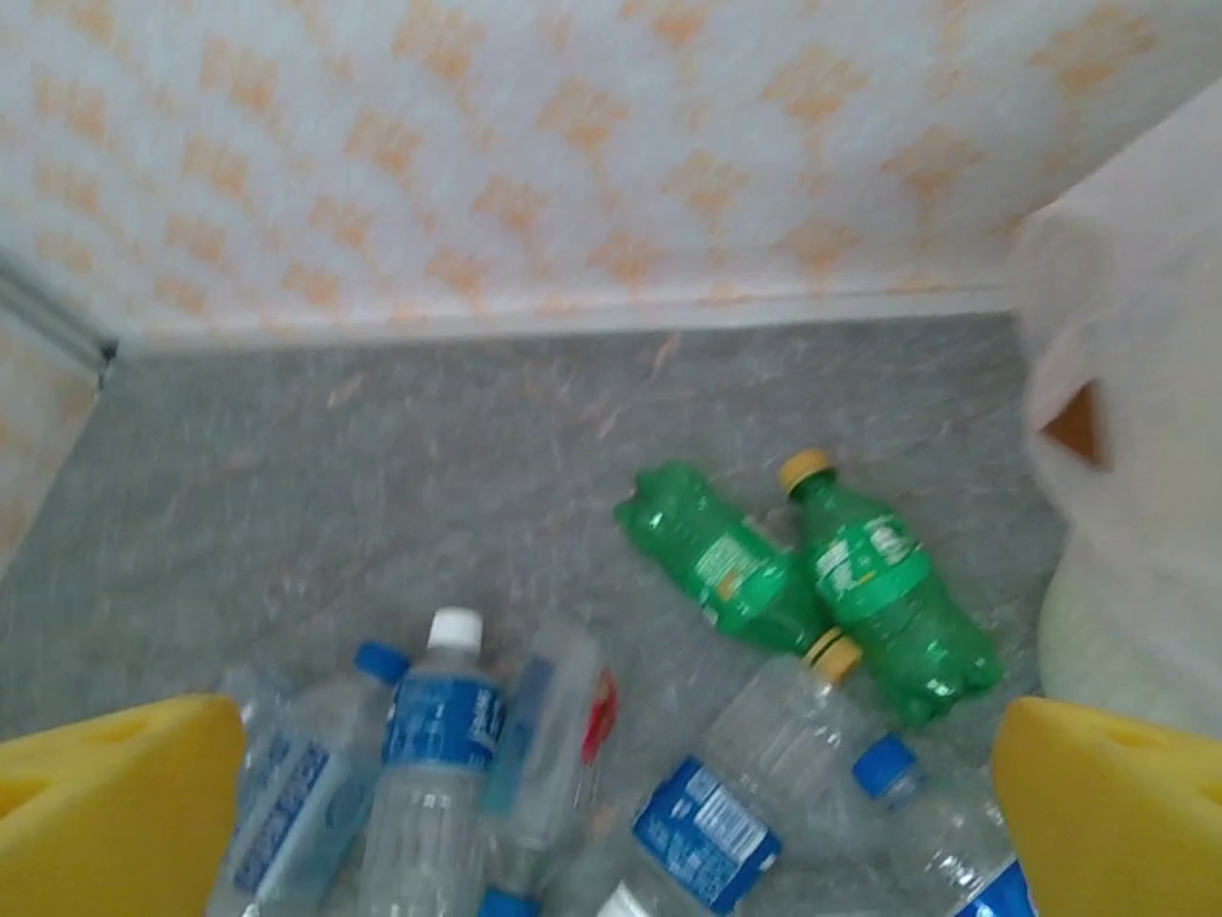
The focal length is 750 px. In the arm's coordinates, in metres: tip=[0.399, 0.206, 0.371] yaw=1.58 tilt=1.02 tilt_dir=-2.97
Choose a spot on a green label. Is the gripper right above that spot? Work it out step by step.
Green label: at (871, 564)
Going straight down, the gripper lands at: (795, 863)
Gap right in the image ≈ 0.059 m
Gap up in the image ≈ 0.134 m
Image right, in the arm's axes = (cos(yaw), sin(yaw)) = (cos(1.58), sin(1.58)) = (-0.009, 1.000)
Image up, in the arm's axes = (-sin(yaw), cos(yaw)) = (-1.000, -0.009)
Move = gap right * image right + gap up * image up = 0.059 * (-0.009, 1.000) + 0.134 * (-1.000, -0.009) = (-0.135, 0.058) m
Target = tip + move = (0.399, 0.206) + (-0.135, 0.058) = (0.264, 0.264) m
Length of the move = sqrt((-0.135)^2 + 0.058^2) = 0.147 m
Lined up (within 0.02 m)? 0.147 >= 0.02, so no
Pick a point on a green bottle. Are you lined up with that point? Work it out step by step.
Green bottle: at (930, 658)
Going straight down, the gripper lands at: (795, 863)
Gap right in the image ≈ 0.079 m
Gap up in the image ≈ 0.086 m
Image right, in the arm's axes = (cos(yaw), sin(yaw)) = (cos(1.58), sin(1.58)) = (-0.009, 1.000)
Image up, in the arm's axes = (-sin(yaw), cos(yaw)) = (-1.000, -0.009)
Move = gap right * image right + gap up * image up = 0.079 * (-0.009, 1.000) + 0.086 * (-1.000, -0.009) = (-0.087, 0.078) m
Target = tip + move = (0.399, 0.206) + (-0.087, 0.078) = (0.312, 0.284) m
Length of the move = sqrt((-0.087)^2 + 0.078^2) = 0.117 m
Lined up (within 0.02 m)? 0.117 >= 0.02, so no
